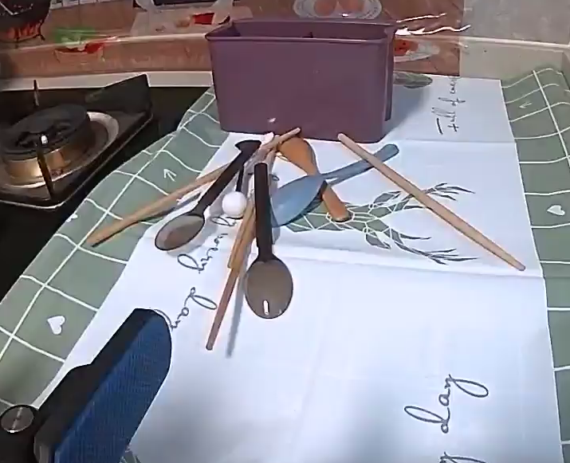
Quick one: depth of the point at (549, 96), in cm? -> The depth is 47.7 centimetres.
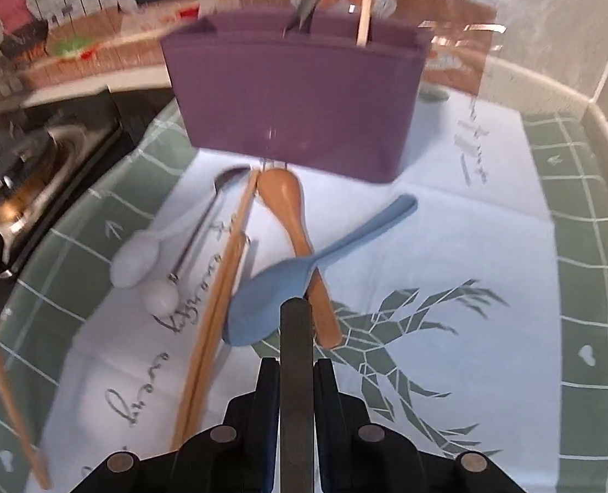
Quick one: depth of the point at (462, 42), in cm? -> The depth is 28.9 centimetres.
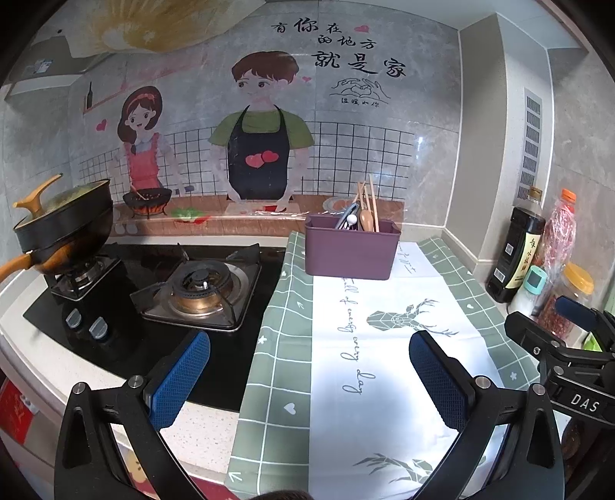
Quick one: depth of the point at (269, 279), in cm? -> The depth is 46.8 centimetres.
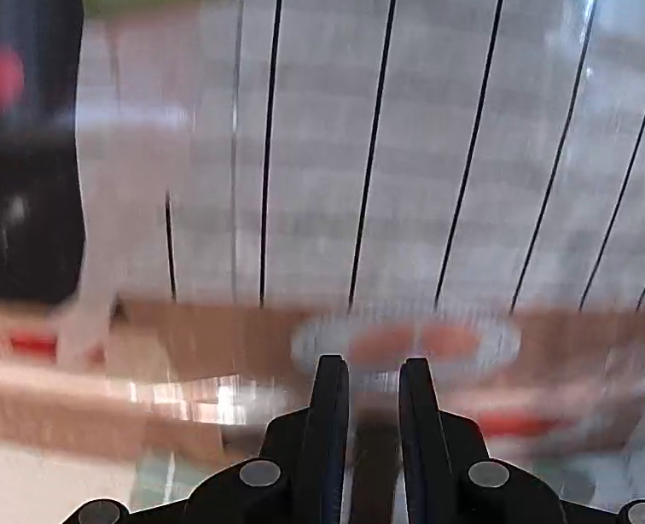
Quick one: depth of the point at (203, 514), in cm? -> The depth is 7.2 centimetres.
